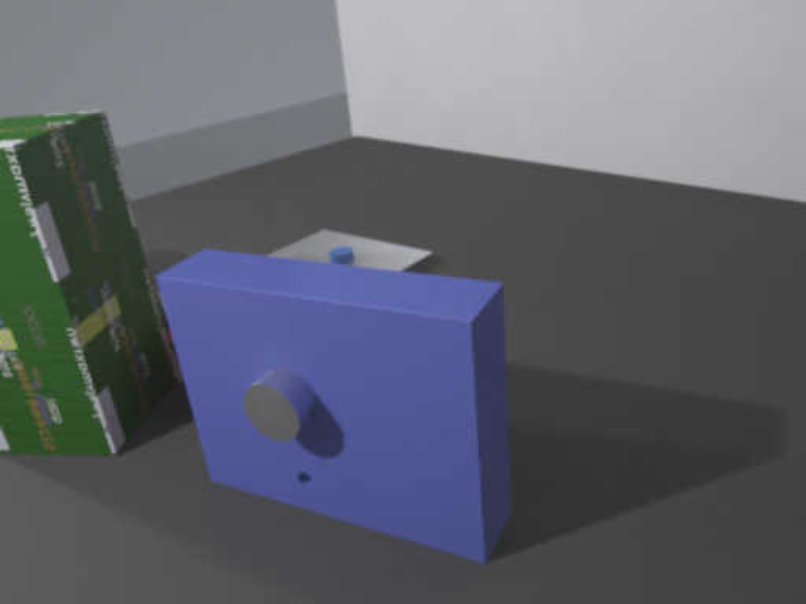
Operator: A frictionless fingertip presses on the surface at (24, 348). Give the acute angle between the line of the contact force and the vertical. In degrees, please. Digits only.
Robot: 90
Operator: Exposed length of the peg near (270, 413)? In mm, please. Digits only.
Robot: 16
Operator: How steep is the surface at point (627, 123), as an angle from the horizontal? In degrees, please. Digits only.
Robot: 90
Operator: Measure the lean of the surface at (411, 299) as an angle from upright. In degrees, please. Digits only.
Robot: 90
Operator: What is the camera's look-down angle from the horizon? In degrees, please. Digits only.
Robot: 26
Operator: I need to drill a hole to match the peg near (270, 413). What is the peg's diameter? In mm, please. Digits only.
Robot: 31
